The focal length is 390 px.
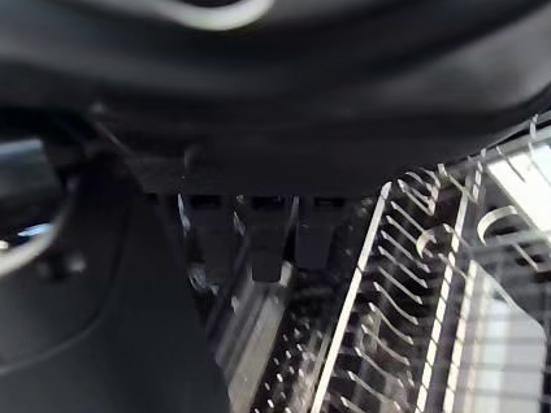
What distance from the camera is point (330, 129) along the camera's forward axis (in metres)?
0.060

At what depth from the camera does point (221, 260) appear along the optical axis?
14.5 centimetres

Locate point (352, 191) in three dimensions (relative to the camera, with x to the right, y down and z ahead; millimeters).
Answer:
(17, -3, 87)

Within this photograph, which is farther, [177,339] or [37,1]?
[177,339]

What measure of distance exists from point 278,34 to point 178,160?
2.9cm

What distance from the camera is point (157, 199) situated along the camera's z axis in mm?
97

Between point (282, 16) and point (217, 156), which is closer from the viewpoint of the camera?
point (282, 16)

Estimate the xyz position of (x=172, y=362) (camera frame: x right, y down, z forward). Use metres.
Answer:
(-0.017, 0.026, 0.063)

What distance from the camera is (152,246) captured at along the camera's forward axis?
0.061 meters

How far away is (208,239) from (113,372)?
0.083 meters

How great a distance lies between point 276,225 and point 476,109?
7.7 cm

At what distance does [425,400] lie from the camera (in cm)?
32.5

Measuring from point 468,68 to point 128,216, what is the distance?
51mm

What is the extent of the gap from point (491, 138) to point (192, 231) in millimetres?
100

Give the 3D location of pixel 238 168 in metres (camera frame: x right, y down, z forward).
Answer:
(-0.007, -0.007, 0.073)

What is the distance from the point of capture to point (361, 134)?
2.43 inches

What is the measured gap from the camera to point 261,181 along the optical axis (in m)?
0.080

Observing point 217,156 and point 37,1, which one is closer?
point 37,1

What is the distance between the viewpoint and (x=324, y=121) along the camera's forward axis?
0.058 meters

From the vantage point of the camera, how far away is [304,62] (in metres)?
0.050
